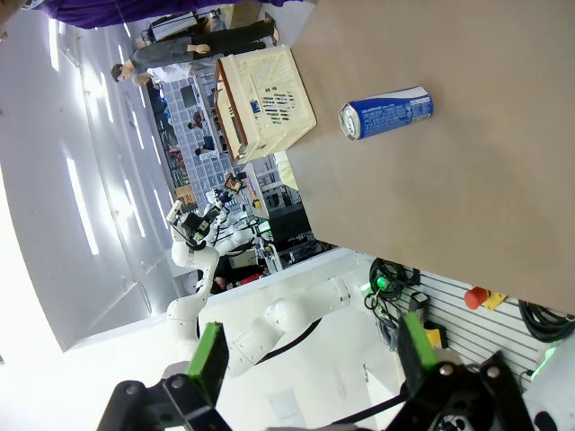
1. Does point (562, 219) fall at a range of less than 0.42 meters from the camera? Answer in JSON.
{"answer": true}
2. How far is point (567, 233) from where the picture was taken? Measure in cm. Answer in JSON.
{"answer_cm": 25.8}
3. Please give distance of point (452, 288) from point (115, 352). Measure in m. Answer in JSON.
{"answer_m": 1.923}
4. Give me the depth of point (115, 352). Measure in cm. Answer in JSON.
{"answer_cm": 172.2}
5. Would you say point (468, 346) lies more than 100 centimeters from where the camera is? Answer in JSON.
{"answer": false}
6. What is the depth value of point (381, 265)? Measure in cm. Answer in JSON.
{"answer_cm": 93.0}
